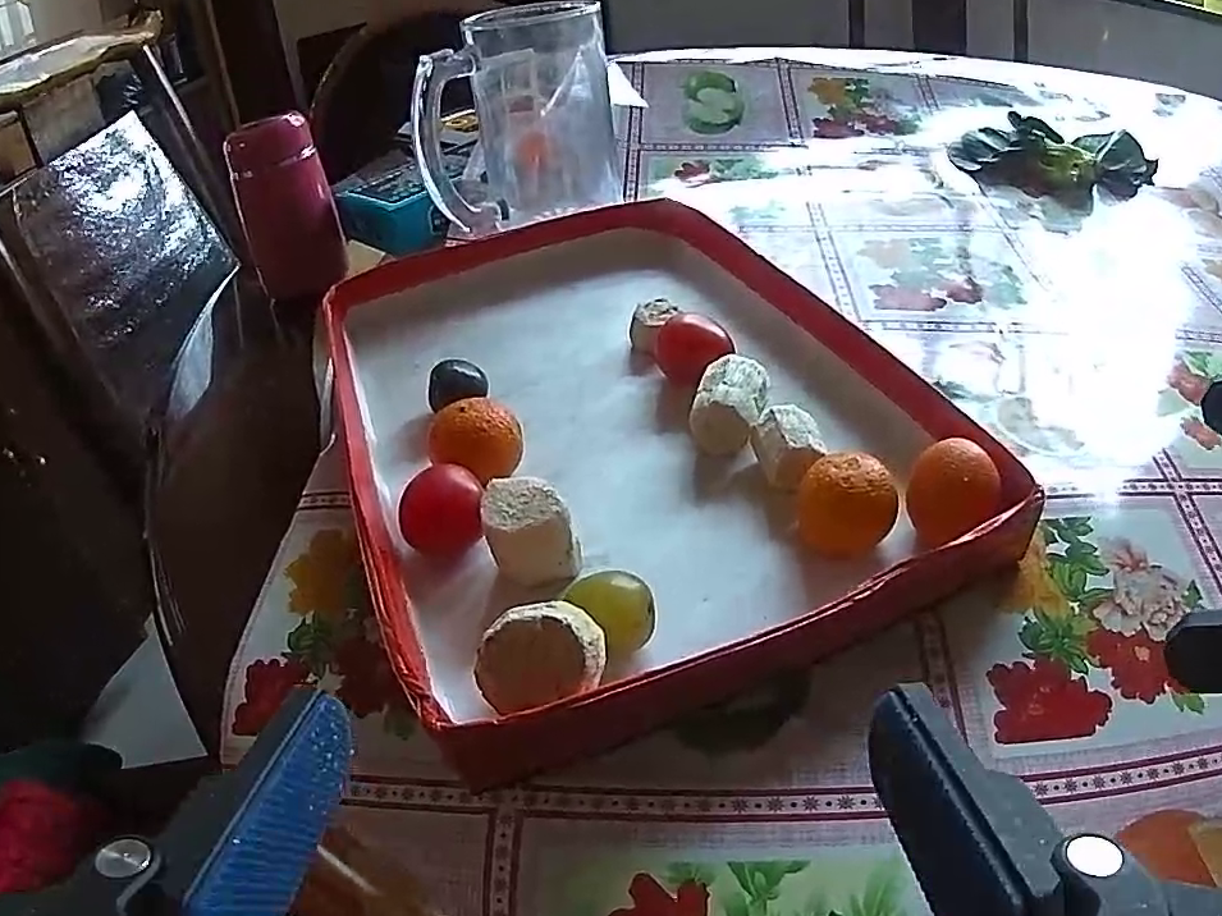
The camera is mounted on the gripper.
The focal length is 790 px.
Operator: After a quarter turn clockwise of the image, which of the dark red flask at pixel (x=282, y=219) or the pale cylinder at pixel (x=531, y=527) lies closer to the left edge?
Robot: the pale cylinder
Operator: Would pulling the dark red flask at pixel (x=282, y=219) to the left bring it closer to the centre of the photo?
Robot: no
Operator: Suppose I rotate this shot 90° counterclockwise to make it portrait. Will the dark red flask at pixel (x=282, y=219) sit lower or higher in the frame than the green grape-like fruit at pixel (x=611, y=604)?
Robot: lower
